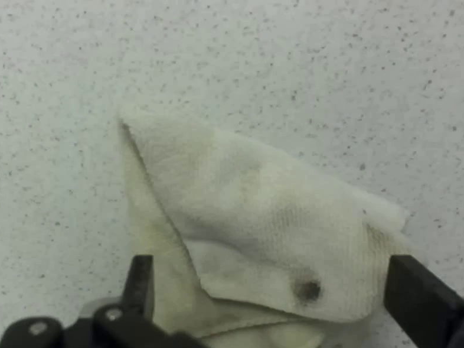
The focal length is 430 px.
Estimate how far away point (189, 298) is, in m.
0.226
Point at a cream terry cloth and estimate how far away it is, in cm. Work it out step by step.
Position in the image: (270, 240)
Edge pixels: (127, 196), (371, 311)
Apparent span = √((371 − 127)² + (311 − 196)²) = 270 px
Actual span ≈ 13.0 cm
Distance from the camera = focal length × actual span ÷ apparent span = 430 × 13.0 ÷ 270 = 20.7 cm
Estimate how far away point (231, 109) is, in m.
0.218
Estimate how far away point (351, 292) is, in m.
0.202
